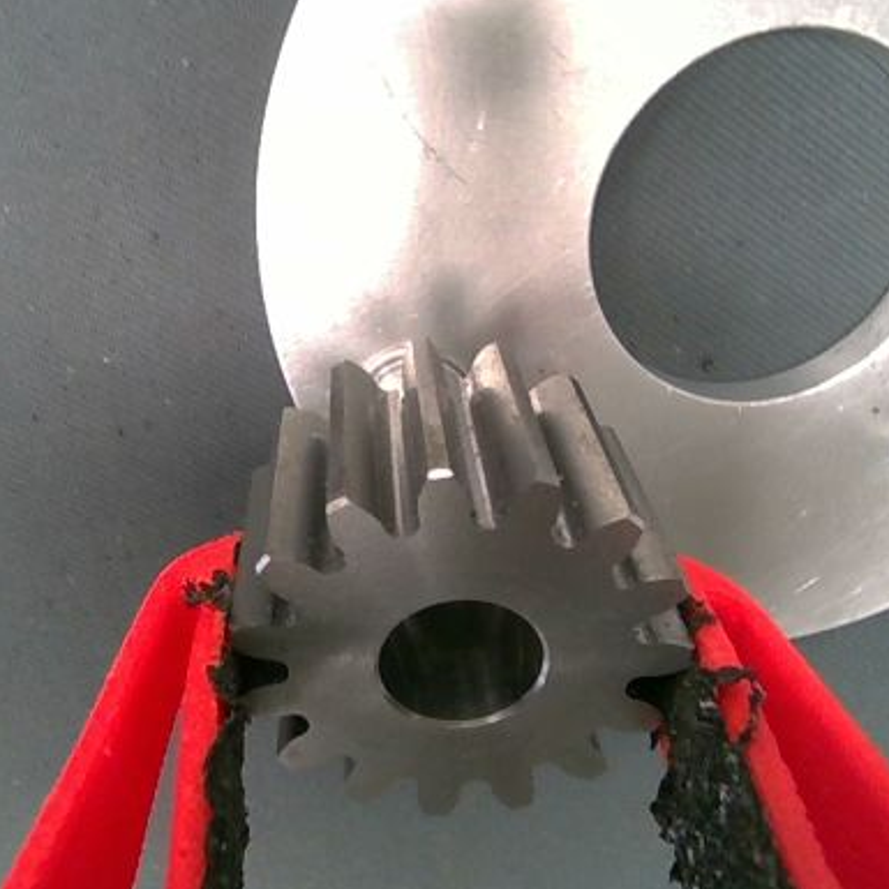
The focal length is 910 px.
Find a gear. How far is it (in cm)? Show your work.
Position in the image: (460, 592)
Opposite edges: (237, 592), (665, 558)
Size in pixels = √((665 - 237)² + (592 - 558)²) = 429 px
Real size ≈ 3.8 cm
Depth = focal length × real size / size in pixels = 910 × 3.8 / 429 = 8.1 cm
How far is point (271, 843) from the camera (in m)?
0.166
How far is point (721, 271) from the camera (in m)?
0.129
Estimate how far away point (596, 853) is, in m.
0.171
